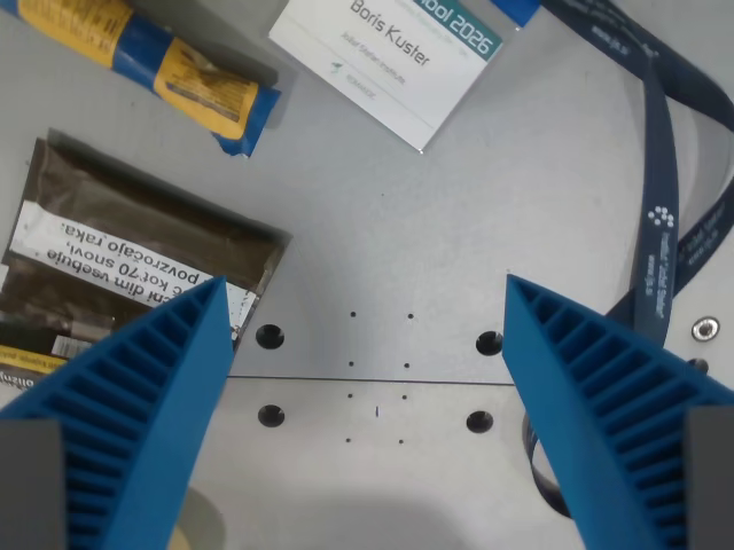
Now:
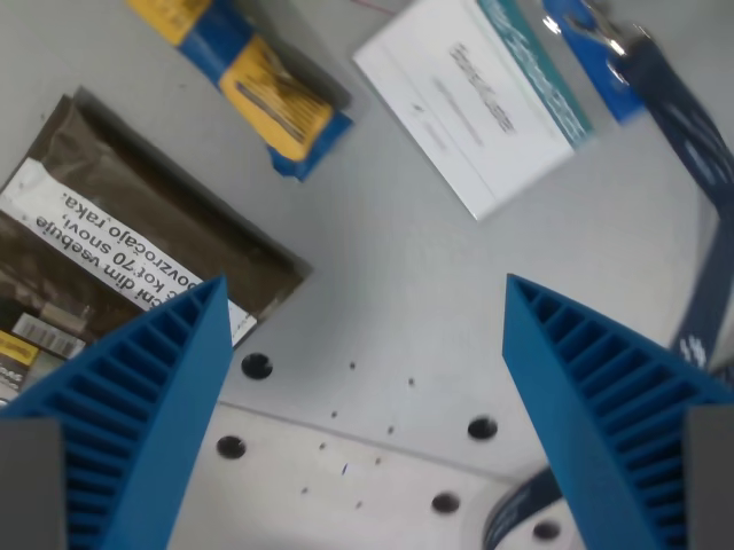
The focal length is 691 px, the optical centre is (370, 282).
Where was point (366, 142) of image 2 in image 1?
[302, 108]
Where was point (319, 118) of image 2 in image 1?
[247, 96]
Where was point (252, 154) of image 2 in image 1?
[208, 146]
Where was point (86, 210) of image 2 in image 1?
[84, 233]
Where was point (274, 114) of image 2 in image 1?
[207, 102]
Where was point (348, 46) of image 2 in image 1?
[261, 27]
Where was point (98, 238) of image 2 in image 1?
[101, 256]
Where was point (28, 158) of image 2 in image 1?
[24, 201]
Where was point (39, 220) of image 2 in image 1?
[49, 253]
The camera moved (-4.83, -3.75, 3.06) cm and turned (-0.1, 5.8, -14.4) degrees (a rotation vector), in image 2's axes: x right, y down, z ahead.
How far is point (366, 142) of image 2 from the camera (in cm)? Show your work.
In image 1: (302, 108)
Lens distortion: small
Without the rotation = (302, 108) rotated by (0.1, -5.8, 14.4) degrees = (278, 84)
Disparity in x = 278 - 366 = -88 px
Pixels from centre = 278 - 370 = -92 px
Depth = (focal length × move right - pixels from centre × move ahead) / disparity = (691 × (-4.83) - (-92) × 3.06) / (-88) = (-3337.53 - (-281.52)) / (-88) = -3056.01 / (-88) = 34.7 cm
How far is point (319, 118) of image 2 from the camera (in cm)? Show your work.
In image 1: (247, 96)
Lens distortion: small
Without the rotation = (247, 96) rotated by (0.1, -5.8, 14.4) degrees = (226, 57)
Disparity in x = 226 - 319 = -93 px
Pixels from centre = 226 - 370 = -144 px
Depth = (focal length × move right - pixels from centre × move ahead) / disparity = (691 × (-4.83) - (-144) × 3.06) / (-93) = (-3337.53 - (-440.64)) / (-93) = -2896.89 / (-93) = 31.1 cm
